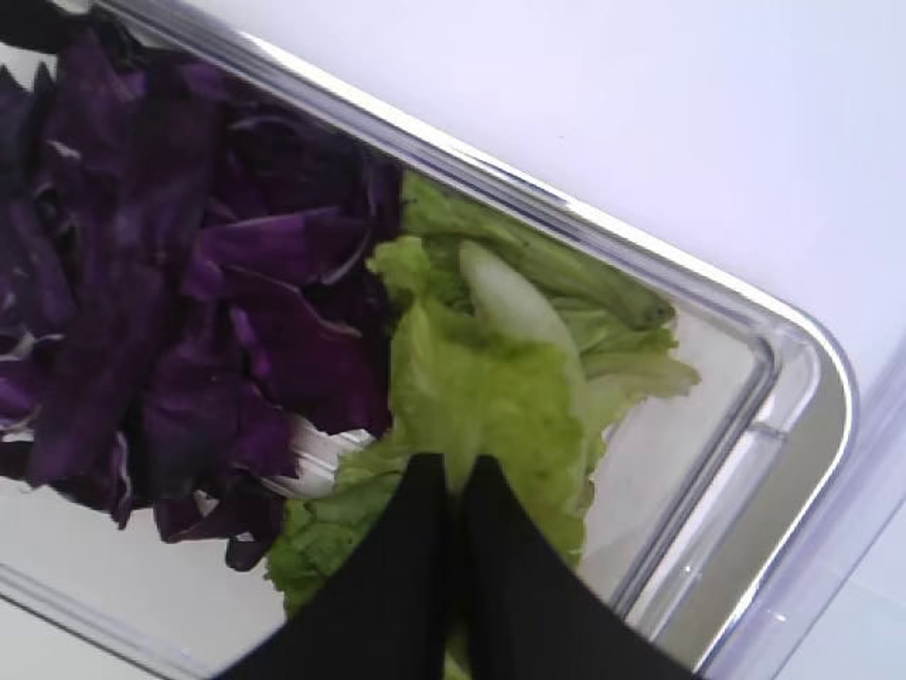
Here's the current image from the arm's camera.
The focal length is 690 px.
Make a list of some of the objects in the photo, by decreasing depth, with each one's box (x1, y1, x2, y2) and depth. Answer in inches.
- clear plastic container: [0, 0, 856, 679], 7.7 in
- purple cabbage piece: [154, 472, 285, 571], 7.6 in
- purple cabbage piece: [52, 432, 139, 528], 7.5 in
- purple cabbage piece: [142, 305, 296, 500], 7.3 in
- purple cabbage piece: [0, 357, 50, 429], 7.1 in
- purple cabbage piece: [0, 197, 75, 337], 6.9 in
- purple cabbage piece: [225, 268, 389, 435], 6.7 in
- purple cabbage piece: [28, 264, 174, 486], 6.7 in
- green lettuce leaf: [549, 295, 677, 357], 6.5 in
- purple cabbage piece: [0, 65, 55, 196], 6.5 in
- purple cabbage piece: [45, 149, 117, 302], 6.4 in
- green lettuce leaf: [403, 173, 674, 330], 6.4 in
- purple cabbage piece: [208, 149, 269, 225], 6.3 in
- purple cabbage piece: [113, 101, 218, 276], 6.1 in
- purple cabbage piece: [226, 108, 371, 217], 6.1 in
- purple cabbage piece: [198, 207, 371, 286], 6.1 in
- purple cabbage piece: [44, 31, 134, 178], 6.1 in

